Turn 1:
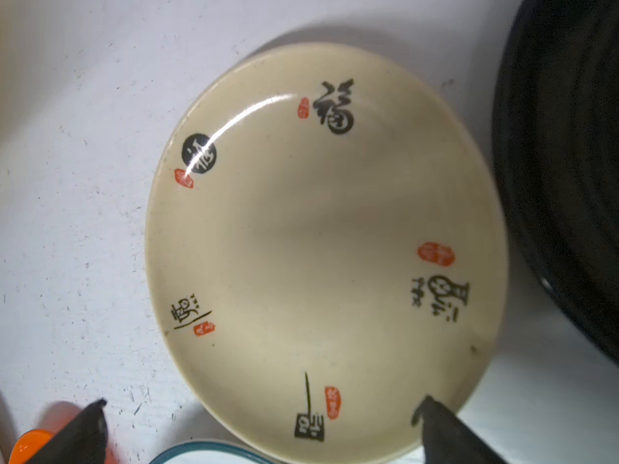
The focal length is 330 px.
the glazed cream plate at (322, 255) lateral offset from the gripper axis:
Right: 1.0 inches
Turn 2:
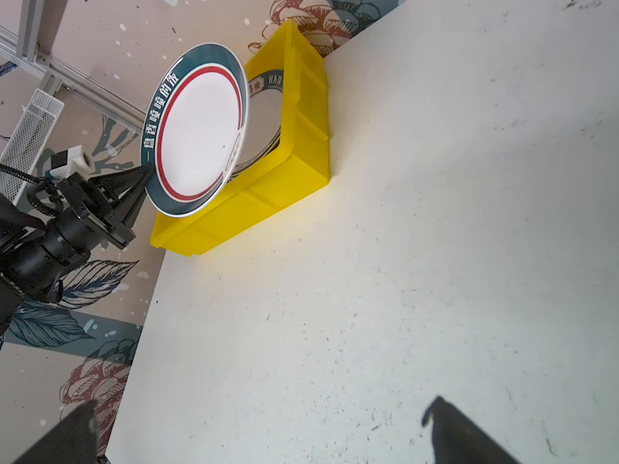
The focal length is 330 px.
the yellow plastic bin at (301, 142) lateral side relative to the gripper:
Right
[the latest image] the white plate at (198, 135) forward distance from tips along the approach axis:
14.1 inches
